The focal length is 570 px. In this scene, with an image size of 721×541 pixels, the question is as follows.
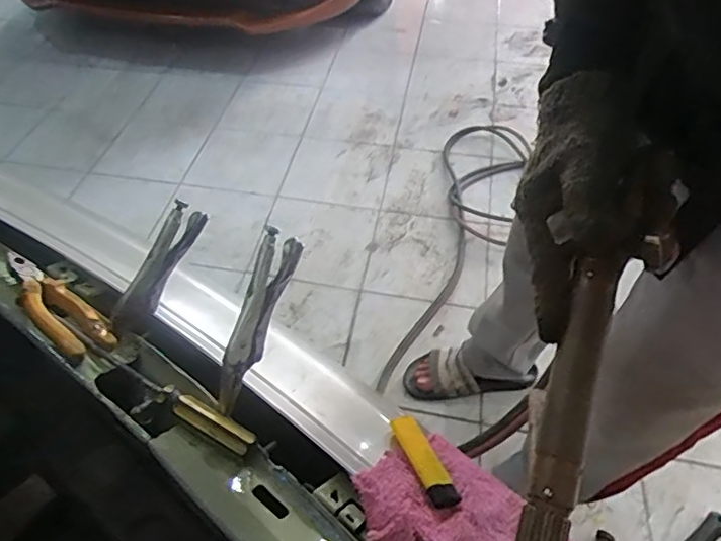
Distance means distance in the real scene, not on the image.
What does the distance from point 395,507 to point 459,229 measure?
4.226 ft

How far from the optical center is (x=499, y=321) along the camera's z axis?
1.008 meters

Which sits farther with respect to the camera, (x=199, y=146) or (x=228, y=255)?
(x=199, y=146)

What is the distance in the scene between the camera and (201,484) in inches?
15.58

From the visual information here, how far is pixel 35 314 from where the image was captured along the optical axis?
1.556ft

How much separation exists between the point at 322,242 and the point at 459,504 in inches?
47.70

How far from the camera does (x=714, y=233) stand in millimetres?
497

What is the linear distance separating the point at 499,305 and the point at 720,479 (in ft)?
1.991

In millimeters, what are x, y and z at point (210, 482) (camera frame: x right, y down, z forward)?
(-106, 150, 398)

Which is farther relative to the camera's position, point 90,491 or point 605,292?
point 90,491

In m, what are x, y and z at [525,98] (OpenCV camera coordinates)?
(0.606, -0.635, 2.173)

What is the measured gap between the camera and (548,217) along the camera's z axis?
0.373m

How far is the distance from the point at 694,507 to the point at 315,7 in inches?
79.15

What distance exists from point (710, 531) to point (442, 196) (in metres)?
1.036

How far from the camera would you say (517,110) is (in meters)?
2.114

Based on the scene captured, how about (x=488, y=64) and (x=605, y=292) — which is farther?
(x=488, y=64)

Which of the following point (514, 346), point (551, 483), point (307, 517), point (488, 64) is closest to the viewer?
point (551, 483)

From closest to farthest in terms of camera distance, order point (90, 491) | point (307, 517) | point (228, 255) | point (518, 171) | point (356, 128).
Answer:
1. point (307, 517)
2. point (90, 491)
3. point (228, 255)
4. point (518, 171)
5. point (356, 128)

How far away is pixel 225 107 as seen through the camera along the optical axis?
87.92 inches

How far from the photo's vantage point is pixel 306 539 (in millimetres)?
383

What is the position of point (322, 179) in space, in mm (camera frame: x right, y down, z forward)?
(-122, -290, 1832)

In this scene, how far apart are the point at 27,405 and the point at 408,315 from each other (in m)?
0.864

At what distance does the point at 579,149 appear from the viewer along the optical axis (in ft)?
1.151
